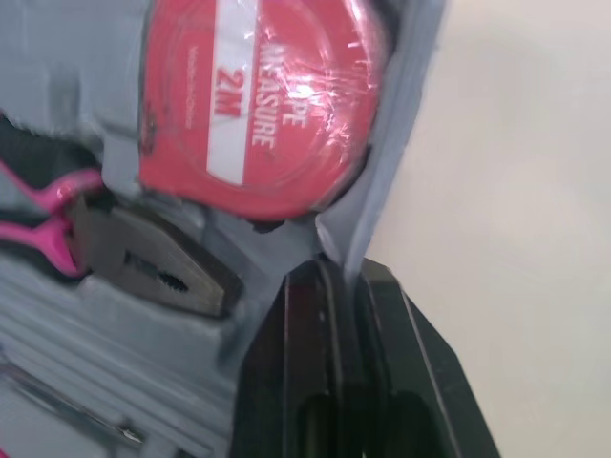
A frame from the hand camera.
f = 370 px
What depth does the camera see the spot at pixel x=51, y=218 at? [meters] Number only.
0.12

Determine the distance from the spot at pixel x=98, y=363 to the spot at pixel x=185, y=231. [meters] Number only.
0.05

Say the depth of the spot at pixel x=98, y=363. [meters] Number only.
0.12

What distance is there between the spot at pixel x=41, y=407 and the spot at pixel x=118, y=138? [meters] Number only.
0.10

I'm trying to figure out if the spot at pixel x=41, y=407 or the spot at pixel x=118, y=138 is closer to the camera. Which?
spot at pixel x=118, y=138

